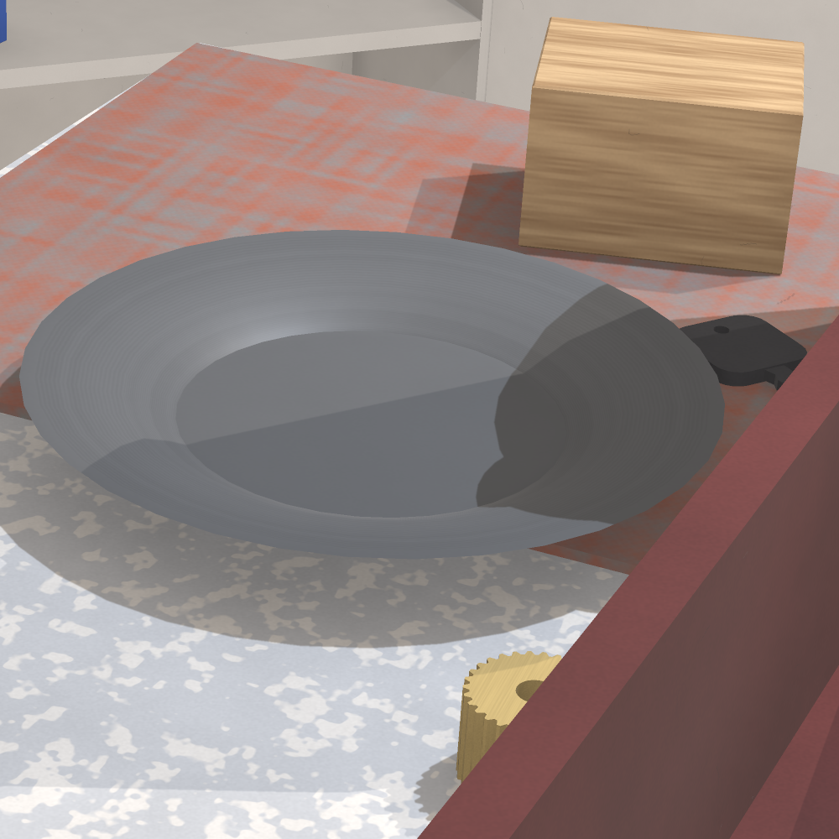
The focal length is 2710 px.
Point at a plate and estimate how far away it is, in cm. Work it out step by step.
Location: (372, 394)
Edge pixels: (19, 379), (724, 409)
Size in the image = √((724 − 19)² + (409 − 379)²) = 706 px
Real size ≈ 15.2 cm
Distance = focal length × real size / size in the image = 2710 × 15.2 / 706 = 58.3 cm
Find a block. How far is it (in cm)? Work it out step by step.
Location: (663, 145)
Edge pixels: (529, 130), (796, 159)
Size in the image = √((796 − 529)² + (159 − 130)²) = 269 px
Real size ≈ 6.6 cm
Distance = focal length × real size / size in the image = 2710 × 6.6 / 269 = 66.5 cm
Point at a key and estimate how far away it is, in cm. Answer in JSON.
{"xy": [746, 350], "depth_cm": 63.7}
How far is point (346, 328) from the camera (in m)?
0.633
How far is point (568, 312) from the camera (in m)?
0.631
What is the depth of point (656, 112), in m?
0.668
